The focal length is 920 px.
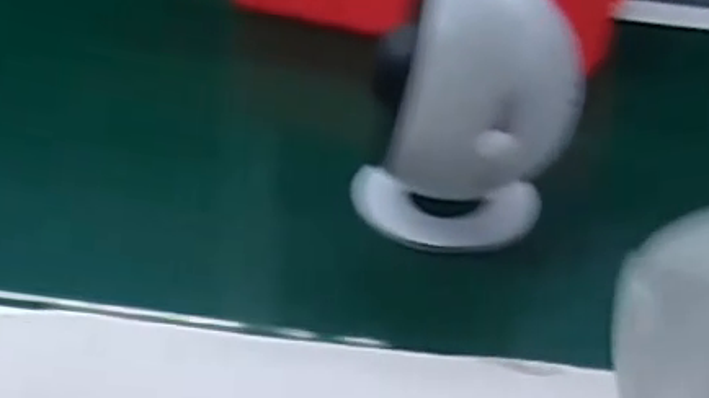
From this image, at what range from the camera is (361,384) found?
0.404 m

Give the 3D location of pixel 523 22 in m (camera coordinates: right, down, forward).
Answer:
(0.079, -0.083, 0.427)

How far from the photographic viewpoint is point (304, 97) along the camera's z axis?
833mm

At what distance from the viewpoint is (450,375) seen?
40.3 cm

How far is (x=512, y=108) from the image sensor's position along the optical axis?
409 millimetres

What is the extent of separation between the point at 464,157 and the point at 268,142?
466 millimetres

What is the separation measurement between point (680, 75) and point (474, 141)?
1.472 feet

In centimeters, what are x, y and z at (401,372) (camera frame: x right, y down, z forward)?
(2.1, 7.7, 40.5)

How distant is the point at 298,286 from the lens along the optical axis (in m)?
0.890

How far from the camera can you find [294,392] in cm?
39.9

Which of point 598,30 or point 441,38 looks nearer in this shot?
point 441,38

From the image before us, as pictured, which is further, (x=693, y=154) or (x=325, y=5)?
(x=693, y=154)

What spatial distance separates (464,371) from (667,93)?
480 millimetres

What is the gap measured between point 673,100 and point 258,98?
1.212 ft

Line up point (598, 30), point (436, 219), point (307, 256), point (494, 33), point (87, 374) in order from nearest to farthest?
point (87, 374), point (494, 33), point (436, 219), point (598, 30), point (307, 256)

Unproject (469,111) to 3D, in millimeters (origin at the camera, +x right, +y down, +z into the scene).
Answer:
(50, -38, 399)

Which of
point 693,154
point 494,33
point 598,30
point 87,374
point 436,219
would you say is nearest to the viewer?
point 87,374

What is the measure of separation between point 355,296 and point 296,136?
6.38 inches

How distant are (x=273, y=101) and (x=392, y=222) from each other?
1.249 ft

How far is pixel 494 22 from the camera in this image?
0.419 m

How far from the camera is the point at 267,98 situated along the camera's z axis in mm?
841

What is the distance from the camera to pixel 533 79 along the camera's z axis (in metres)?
0.414

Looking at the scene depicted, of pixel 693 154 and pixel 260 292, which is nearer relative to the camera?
pixel 693 154
